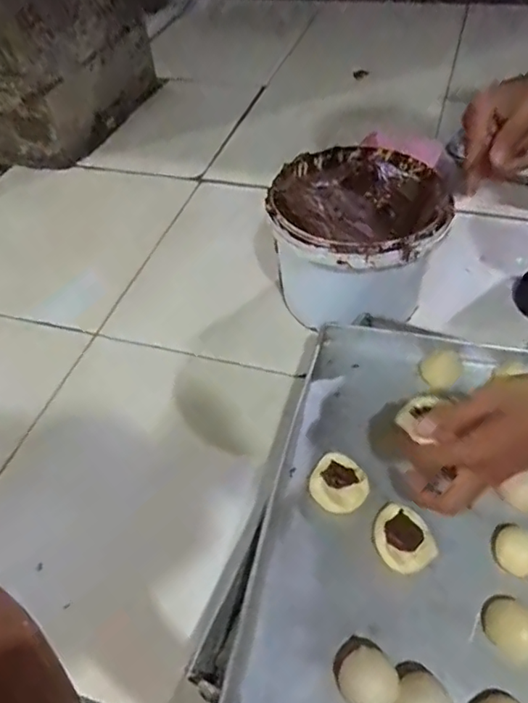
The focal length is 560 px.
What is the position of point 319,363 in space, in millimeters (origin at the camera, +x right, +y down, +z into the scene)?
(63, 14, 640)

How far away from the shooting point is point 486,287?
81.0cm

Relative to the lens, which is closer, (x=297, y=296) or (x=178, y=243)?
(x=297, y=296)

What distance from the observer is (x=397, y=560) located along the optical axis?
48.2 centimetres

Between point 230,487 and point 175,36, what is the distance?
1.36 meters

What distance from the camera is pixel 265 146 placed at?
3.626 ft

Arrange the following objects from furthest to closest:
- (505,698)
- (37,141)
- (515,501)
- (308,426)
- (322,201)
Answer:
(37,141), (322,201), (308,426), (515,501), (505,698)

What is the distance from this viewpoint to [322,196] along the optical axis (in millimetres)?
712

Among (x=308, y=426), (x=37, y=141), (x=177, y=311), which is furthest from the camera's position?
(x=37, y=141)

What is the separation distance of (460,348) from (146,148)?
2.785ft

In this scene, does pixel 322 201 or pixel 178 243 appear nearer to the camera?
pixel 322 201

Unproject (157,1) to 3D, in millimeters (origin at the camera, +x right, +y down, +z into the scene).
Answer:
(-292, -958, 1528)

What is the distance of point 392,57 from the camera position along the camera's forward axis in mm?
1266

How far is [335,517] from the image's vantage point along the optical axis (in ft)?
1.73

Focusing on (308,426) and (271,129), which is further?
(271,129)

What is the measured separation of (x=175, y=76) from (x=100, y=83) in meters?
0.24

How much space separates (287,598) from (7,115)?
104.1 cm

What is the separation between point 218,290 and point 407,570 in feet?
1.64

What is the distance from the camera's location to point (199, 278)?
0.86 m

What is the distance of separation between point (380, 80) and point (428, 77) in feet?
0.36

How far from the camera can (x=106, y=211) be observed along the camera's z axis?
1078mm

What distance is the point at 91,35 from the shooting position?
3.463 ft

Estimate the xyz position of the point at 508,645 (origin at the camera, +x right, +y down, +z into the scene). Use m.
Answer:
(0.191, 0.230, 0.437)
